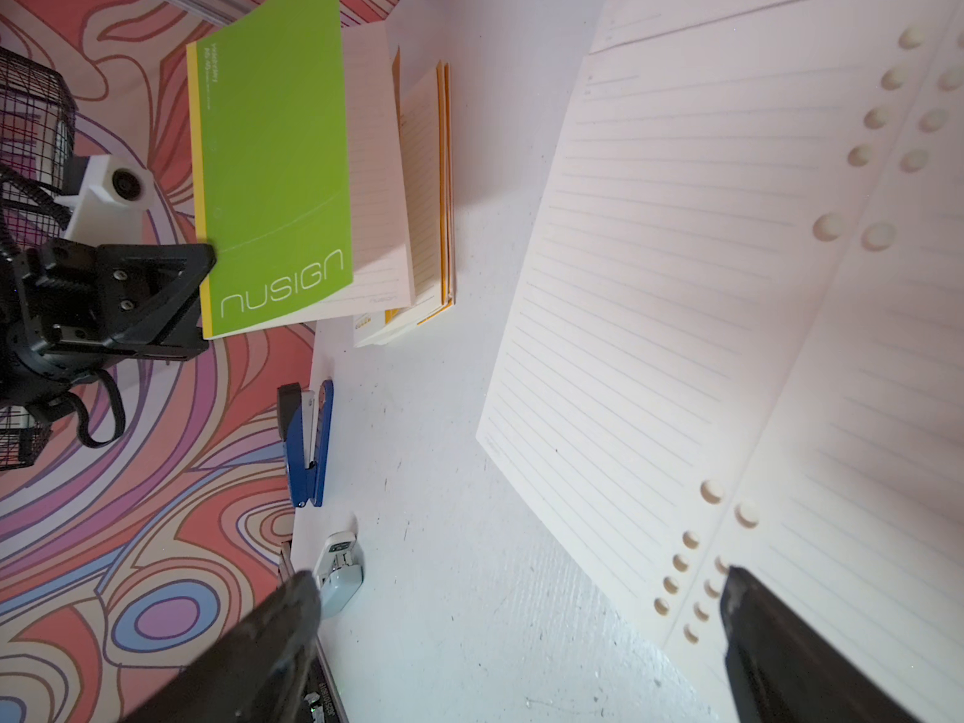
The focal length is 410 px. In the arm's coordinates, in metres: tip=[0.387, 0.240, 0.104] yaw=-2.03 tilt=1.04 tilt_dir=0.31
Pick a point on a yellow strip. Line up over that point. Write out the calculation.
Yellow strip: pixel (194, 124)
Spot straight below the gripper: (713, 542)
Error right in the picture ~ -0.281 m
Error up in the picture ~ 0.244 m
Picture right, in the arm's axes = (cos(yaw), sin(yaw)) = (cos(-2.03), sin(-2.03)) = (-0.443, -0.896)
Picture up, in the arm's axes = (-sin(yaw), cos(yaw)) = (0.896, -0.443)
Move = error right * picture right + error up * picture up = -0.281 * (-0.443, -0.896) + 0.244 * (0.896, -0.443) = (0.343, 0.144) m
New position = tip + move = (0.387, 0.240) + (0.343, 0.144) = (0.730, 0.384) m
Length of the move = sqrt(0.343**2 + 0.144**2) = 0.372 m
Lined up before the move (within 0.02 m)? 0.372 >= 0.02, so no
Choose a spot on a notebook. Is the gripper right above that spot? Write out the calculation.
Notebook: pixel (811, 382)
Spot straight below the gripper: (713, 542)
Error right in the picture ~ 0.037 m
Error up in the picture ~ 0.052 m
Picture right, in the arm's axes = (cos(yaw), sin(yaw)) = (cos(-2.03), sin(-2.03)) = (-0.443, -0.896)
Picture up, in the arm's axes = (-sin(yaw), cos(yaw)) = (0.896, -0.443)
Move = error right * picture right + error up * picture up = 0.037 * (-0.443, -0.896) + 0.052 * (0.896, -0.443) = (0.030, -0.056) m
New position = tip + move = (0.387, 0.240) + (0.030, -0.056) = (0.417, 0.184) m
Length of the move = sqrt(0.030**2 + (-0.056)**2) = 0.064 m
Lined up (within 0.02 m)? 0.064 >= 0.02, so no
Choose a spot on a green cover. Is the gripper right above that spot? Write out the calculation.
Green cover: pixel (268, 68)
Spot straight below the gripper: (713, 542)
Error right in the picture ~ -0.215 m
Error up in the picture ~ 0.262 m
Picture right, in the arm's axes = (cos(yaw), sin(yaw)) = (cos(-2.03), sin(-2.03)) = (-0.443, -0.896)
Picture up, in the arm's axes = (-sin(yaw), cos(yaw)) = (0.896, -0.443)
Move = error right * picture right + error up * picture up = -0.215 * (-0.443, -0.896) + 0.262 * (0.896, -0.443) = (0.330, 0.077) m
New position = tip + move = (0.387, 0.240) + (0.330, 0.077) = (0.717, 0.317) m
Length of the move = sqrt(0.330**2 + 0.077**2) = 0.339 m
Lined up (within 0.02 m)? 0.339 >= 0.02, so no
